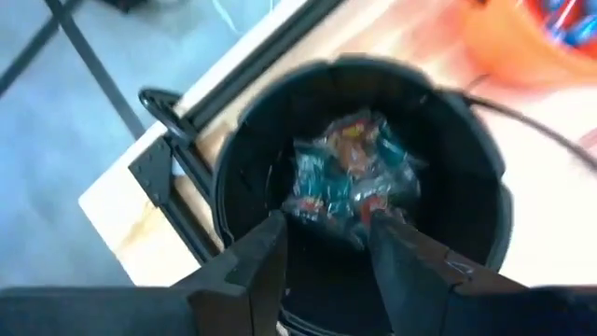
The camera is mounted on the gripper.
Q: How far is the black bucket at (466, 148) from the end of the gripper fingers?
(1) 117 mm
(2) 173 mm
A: (1) 117 mm
